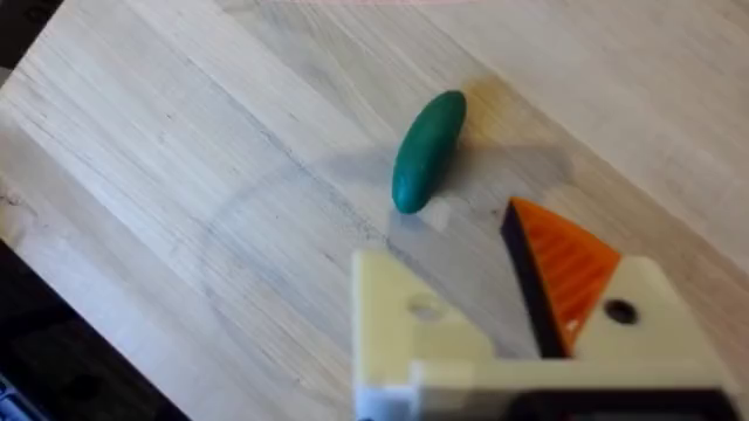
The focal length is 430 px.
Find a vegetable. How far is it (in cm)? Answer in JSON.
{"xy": [430, 150], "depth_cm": 28.9}
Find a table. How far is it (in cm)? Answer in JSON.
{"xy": [177, 176], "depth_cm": 35.1}
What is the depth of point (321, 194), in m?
0.33
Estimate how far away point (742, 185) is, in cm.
28.4
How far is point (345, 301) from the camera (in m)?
0.32
